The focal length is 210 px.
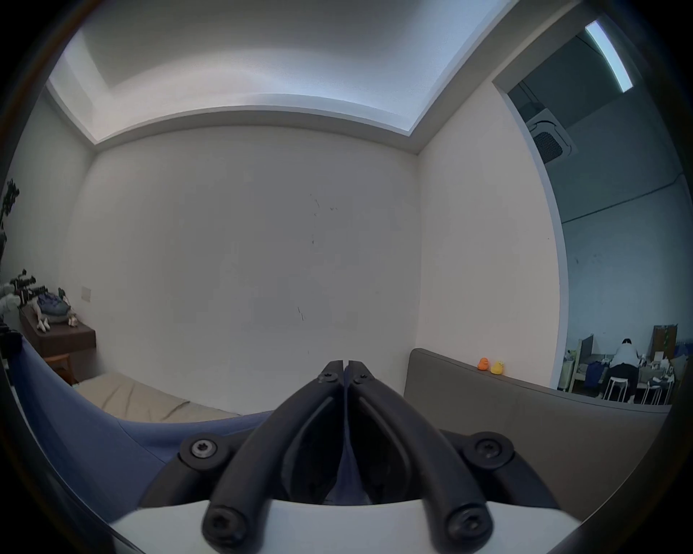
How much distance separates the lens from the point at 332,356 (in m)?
1.053

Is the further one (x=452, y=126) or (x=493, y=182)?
(x=452, y=126)

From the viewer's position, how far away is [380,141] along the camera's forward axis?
49.20 inches

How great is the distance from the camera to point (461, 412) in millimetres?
577

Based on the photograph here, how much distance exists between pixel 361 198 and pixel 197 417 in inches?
63.54

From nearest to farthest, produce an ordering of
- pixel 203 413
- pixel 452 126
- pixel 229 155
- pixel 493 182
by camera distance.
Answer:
1. pixel 493 182
2. pixel 203 413
3. pixel 452 126
4. pixel 229 155

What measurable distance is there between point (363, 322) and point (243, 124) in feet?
5.185

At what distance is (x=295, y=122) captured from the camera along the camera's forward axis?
3.644 ft

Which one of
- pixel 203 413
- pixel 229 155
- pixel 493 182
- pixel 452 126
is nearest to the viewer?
pixel 493 182

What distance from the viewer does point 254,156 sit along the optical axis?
3.563 feet

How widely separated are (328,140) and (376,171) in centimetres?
40.5

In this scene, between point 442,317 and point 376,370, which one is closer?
point 442,317

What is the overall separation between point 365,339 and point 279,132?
1480mm

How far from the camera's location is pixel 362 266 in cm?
115.8

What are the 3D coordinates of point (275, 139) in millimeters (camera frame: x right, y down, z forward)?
(-485, -939, 1135)

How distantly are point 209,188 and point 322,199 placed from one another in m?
0.718

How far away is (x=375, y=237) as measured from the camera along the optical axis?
1.202m

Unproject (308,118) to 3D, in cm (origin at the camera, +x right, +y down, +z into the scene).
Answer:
(-25.6, -105.7, 108.5)

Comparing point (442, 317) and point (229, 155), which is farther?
point (229, 155)

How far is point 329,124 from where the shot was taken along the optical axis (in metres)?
1.132

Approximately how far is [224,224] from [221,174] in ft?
1.168

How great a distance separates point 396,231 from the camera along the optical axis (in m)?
1.241

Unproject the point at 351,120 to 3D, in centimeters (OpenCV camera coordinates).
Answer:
(2.9, -103.0, 109.1)
